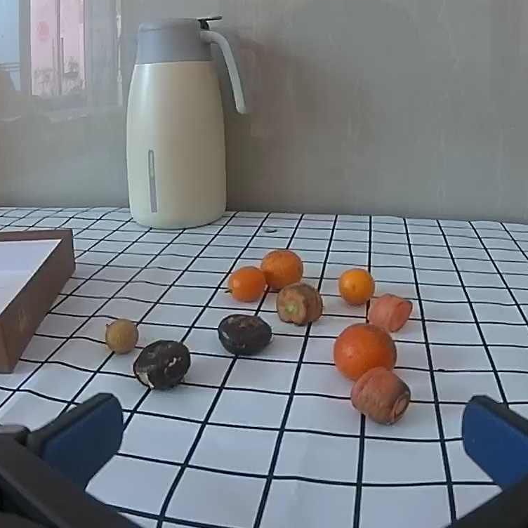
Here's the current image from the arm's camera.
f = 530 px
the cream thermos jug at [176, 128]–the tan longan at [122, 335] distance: 0.341 m
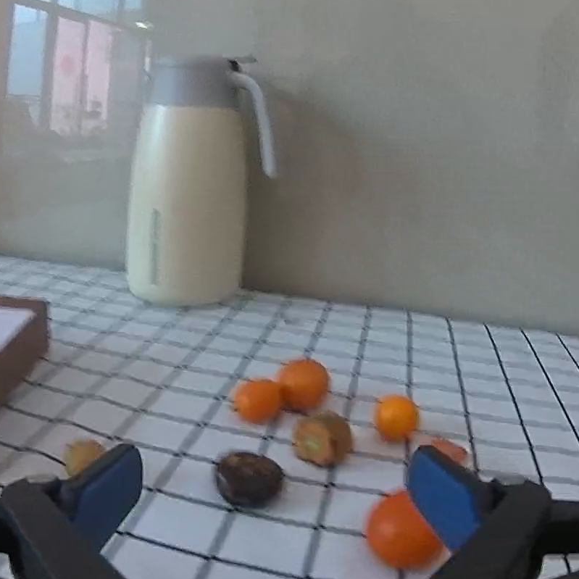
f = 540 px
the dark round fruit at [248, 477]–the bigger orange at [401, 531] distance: 0.089 m
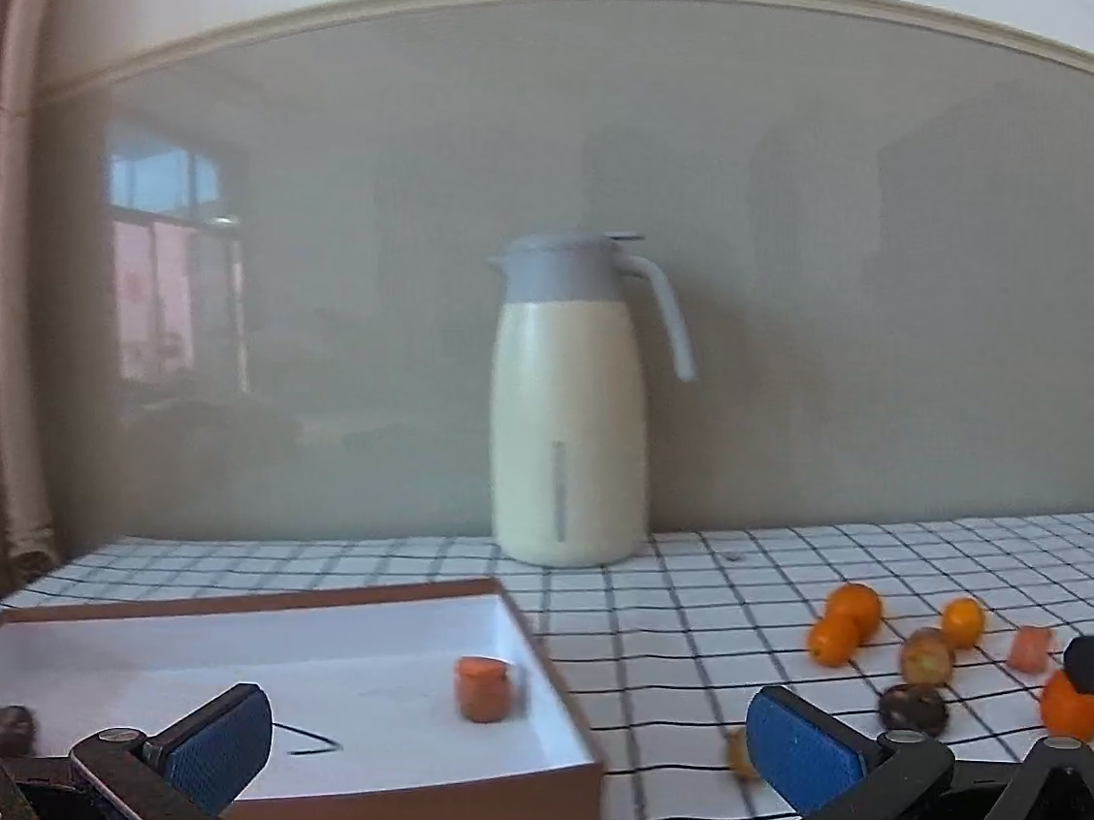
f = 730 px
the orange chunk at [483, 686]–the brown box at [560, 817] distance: 0.120 m
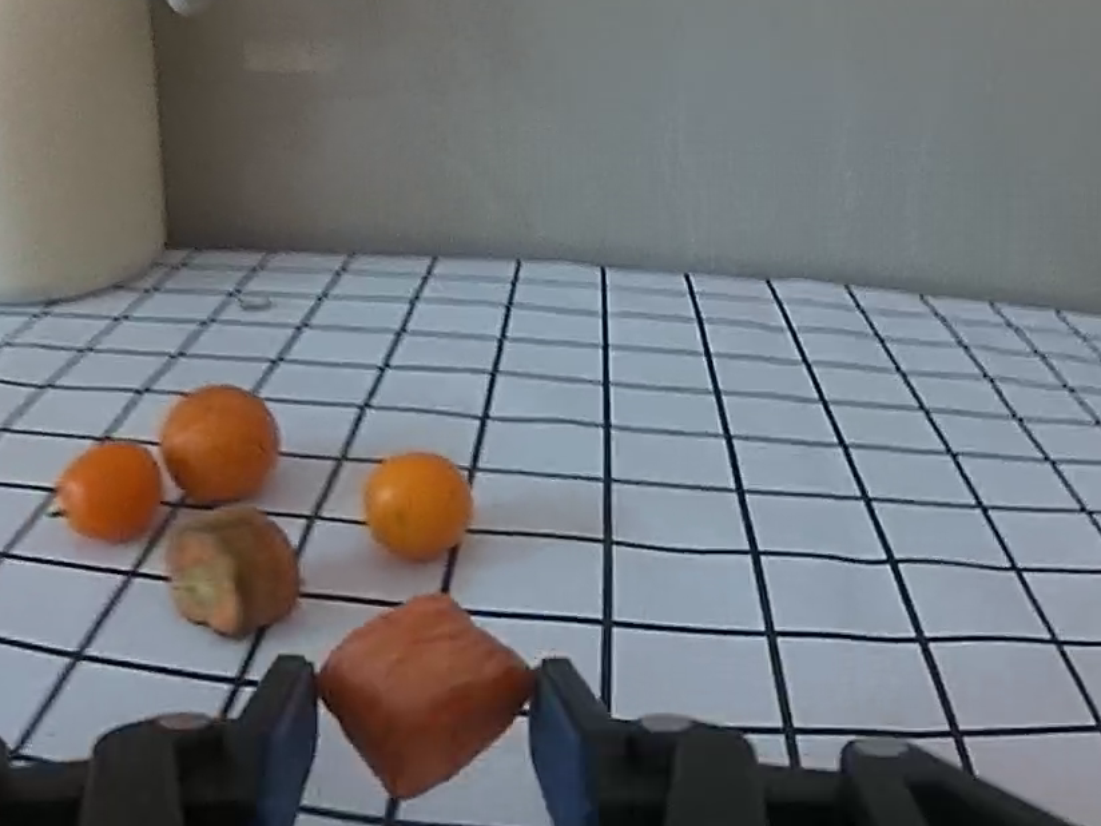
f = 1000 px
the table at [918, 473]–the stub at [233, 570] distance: 0.258 m
